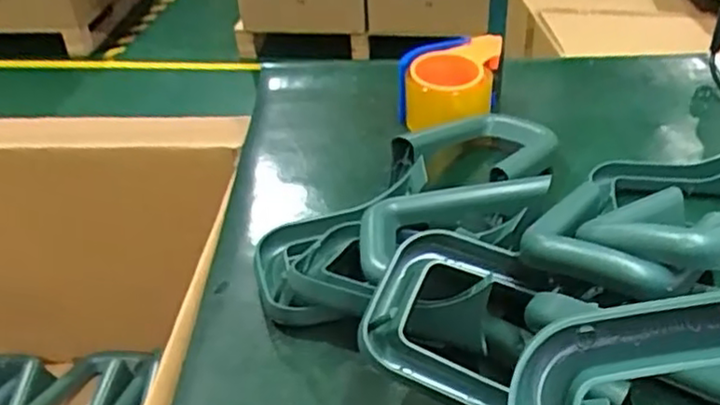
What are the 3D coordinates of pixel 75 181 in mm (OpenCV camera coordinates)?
(-282, -17, 720)

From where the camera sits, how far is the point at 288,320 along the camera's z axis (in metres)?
0.477

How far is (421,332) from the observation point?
42.6 cm

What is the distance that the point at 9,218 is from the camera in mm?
743

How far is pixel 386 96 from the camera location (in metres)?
0.815

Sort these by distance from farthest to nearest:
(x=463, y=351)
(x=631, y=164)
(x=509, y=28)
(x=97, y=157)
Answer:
(x=509, y=28), (x=97, y=157), (x=631, y=164), (x=463, y=351)

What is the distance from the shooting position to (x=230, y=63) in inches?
101.91

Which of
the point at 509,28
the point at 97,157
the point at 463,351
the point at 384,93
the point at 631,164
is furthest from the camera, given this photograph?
the point at 509,28

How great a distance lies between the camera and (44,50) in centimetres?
258.4

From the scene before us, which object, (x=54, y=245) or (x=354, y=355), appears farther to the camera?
(x=54, y=245)

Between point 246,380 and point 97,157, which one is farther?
point 97,157

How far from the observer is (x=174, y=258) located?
28.66 inches

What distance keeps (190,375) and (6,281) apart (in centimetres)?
40.7

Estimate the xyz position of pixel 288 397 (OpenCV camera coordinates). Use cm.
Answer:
(-4.6, 13.0, 43.5)

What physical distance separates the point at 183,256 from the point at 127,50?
2.139 m

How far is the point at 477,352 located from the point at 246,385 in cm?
15.8

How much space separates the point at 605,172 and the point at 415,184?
192mm

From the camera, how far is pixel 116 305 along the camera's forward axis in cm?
77.9

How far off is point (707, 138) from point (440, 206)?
0.372m

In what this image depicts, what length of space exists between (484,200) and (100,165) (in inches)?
15.90

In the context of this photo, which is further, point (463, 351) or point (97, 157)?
point (97, 157)

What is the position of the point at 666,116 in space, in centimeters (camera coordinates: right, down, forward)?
(37.2, -10.5, 75.6)

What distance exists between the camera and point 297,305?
478mm
